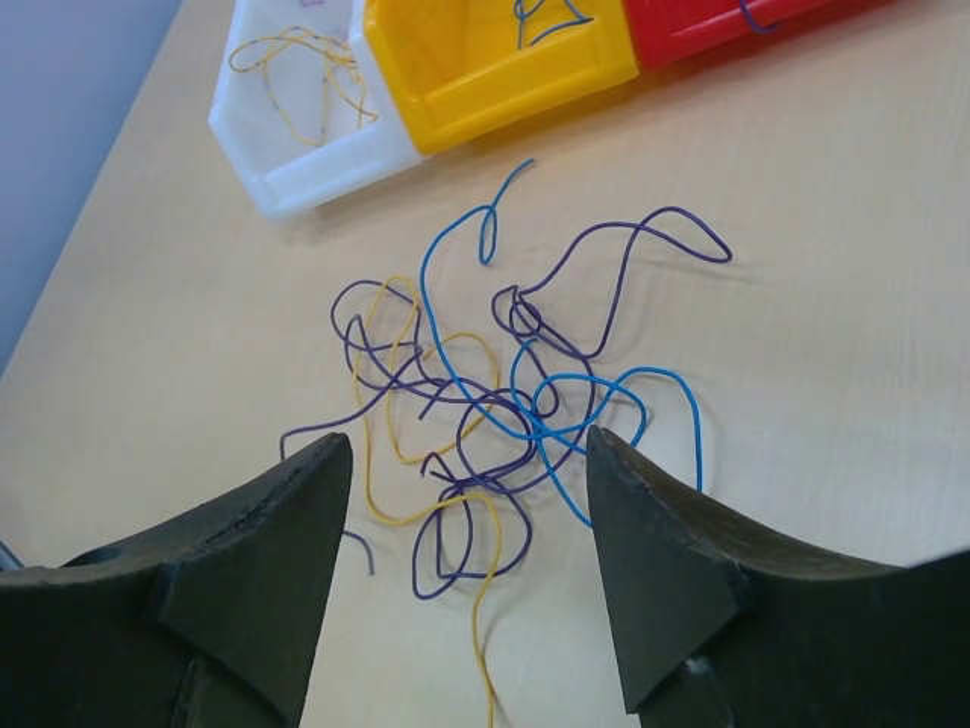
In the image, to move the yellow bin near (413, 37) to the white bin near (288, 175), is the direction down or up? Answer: Down
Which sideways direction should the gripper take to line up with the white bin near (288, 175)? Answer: Left
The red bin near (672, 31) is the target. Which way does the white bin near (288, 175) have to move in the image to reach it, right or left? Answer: Right
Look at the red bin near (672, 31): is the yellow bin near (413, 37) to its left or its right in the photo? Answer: Left
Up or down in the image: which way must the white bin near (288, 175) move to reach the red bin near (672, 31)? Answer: Up
